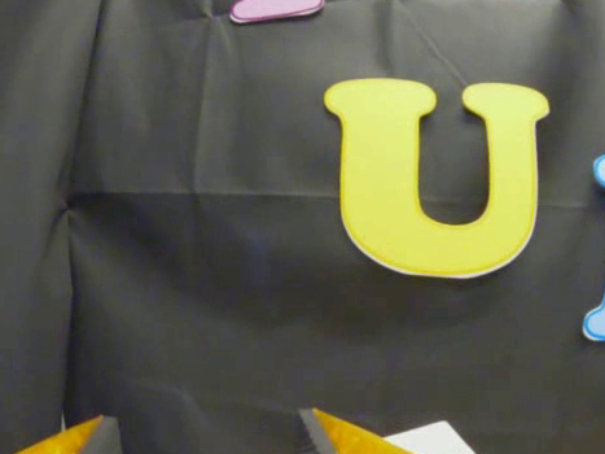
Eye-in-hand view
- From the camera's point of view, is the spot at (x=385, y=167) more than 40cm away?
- Yep
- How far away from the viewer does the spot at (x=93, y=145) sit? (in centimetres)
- 72.2cm
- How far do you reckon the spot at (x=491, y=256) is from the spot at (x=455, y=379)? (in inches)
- 8.7in
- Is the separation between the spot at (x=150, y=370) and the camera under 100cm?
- Yep
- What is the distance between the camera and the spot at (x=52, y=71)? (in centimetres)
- 64.4cm
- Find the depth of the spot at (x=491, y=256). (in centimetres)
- 58.4cm
